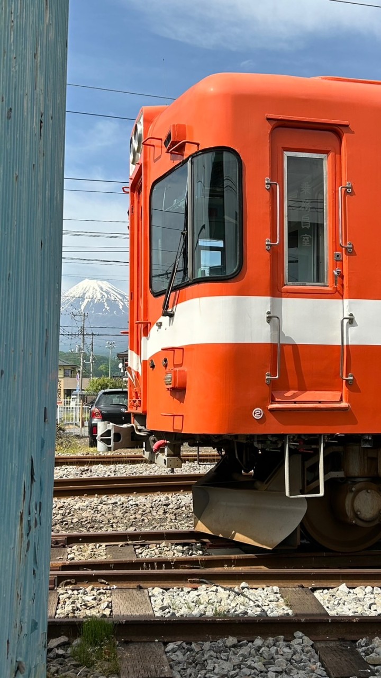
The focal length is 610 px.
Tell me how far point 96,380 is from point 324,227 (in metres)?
51.8

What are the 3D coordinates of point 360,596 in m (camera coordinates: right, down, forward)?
(1.29, 1.96, 4.66)

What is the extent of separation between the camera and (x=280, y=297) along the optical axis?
4766 millimetres

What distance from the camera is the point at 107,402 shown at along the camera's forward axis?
15930mm

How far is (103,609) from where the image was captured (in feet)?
13.9

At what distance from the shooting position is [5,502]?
1.68 m

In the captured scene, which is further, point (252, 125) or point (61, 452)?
point (61, 452)

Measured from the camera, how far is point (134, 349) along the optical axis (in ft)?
22.2

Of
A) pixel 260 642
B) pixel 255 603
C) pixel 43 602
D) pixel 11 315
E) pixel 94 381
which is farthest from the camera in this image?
pixel 94 381

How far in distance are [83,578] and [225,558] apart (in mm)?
1265

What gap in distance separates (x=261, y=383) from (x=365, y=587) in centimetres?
184

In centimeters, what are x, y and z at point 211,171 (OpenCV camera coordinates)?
(17, -132, 483)

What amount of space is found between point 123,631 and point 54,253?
273cm

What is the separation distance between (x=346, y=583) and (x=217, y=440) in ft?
5.09

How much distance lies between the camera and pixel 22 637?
1836 mm

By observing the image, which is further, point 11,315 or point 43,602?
point 43,602

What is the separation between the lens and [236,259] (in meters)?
4.73

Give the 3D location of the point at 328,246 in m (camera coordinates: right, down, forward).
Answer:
(1.11, -0.75, 4.91)

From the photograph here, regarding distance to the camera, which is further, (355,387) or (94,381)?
(94,381)

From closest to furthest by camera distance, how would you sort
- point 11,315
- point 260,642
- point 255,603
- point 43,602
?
point 11,315
point 43,602
point 260,642
point 255,603

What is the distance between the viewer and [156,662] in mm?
3455

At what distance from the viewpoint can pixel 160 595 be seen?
178 inches

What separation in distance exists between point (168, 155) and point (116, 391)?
36.3 feet
